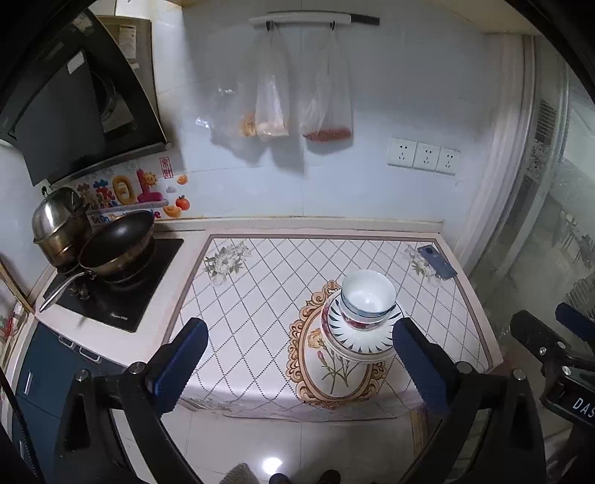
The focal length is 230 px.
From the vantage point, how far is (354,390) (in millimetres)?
384

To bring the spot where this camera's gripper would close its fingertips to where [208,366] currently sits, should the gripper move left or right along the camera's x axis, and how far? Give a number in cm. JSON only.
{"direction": "left", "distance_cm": 19.5}

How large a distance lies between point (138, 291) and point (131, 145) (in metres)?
0.453

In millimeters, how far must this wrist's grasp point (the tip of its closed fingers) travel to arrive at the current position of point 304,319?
409

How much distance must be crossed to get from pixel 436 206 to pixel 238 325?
0.766m

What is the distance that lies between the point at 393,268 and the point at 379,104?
0.482 m

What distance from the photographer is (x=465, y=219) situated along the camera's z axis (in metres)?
0.677

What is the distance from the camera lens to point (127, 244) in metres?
0.646

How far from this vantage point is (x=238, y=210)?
766mm

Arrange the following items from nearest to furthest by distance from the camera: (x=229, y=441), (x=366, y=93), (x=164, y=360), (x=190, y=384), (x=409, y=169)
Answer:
1. (x=164, y=360)
2. (x=190, y=384)
3. (x=366, y=93)
4. (x=409, y=169)
5. (x=229, y=441)

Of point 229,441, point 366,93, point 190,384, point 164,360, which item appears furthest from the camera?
point 229,441

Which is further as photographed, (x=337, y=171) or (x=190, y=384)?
(x=337, y=171)

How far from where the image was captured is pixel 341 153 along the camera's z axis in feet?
2.018

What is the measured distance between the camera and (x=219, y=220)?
0.781 meters

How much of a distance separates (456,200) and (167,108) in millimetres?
1035

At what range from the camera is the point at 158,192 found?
27.91 inches

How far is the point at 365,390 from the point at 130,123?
898 mm

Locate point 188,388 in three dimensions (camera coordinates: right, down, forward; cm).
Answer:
(-24.5, 30.3, 39.8)

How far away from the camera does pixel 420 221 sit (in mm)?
760

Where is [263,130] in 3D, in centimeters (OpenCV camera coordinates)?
(-8.5, -29.7, 48.8)

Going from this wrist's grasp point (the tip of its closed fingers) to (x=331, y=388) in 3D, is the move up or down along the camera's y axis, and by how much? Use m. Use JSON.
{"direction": "down", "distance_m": 0.234}

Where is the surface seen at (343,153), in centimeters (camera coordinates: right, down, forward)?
(13.4, -29.3, 61.7)

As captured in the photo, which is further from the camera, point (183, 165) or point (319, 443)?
point (319, 443)

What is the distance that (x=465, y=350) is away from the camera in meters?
0.415

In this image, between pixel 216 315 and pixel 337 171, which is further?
pixel 337 171

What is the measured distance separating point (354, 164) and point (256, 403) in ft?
2.245

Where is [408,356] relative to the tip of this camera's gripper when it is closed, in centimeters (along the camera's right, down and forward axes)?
(5.3, 1.5, -3.9)
